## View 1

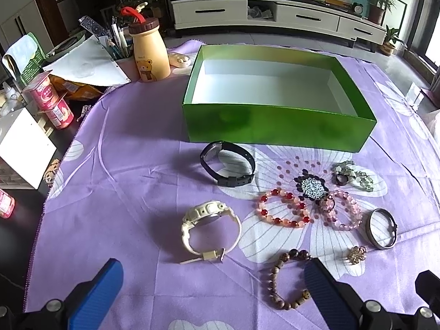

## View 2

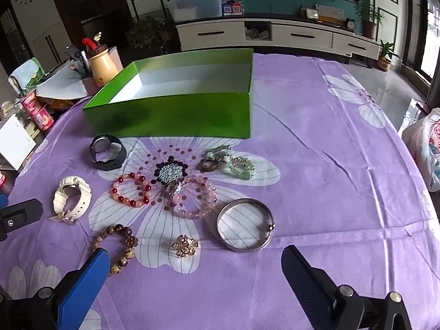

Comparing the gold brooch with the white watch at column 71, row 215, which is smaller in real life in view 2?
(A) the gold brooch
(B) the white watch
(A) the gold brooch
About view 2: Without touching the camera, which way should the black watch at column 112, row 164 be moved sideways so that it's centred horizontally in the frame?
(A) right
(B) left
(A) right
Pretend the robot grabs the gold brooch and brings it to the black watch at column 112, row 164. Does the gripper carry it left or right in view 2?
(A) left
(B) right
(A) left
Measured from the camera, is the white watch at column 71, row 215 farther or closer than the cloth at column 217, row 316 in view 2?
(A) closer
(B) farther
(B) farther
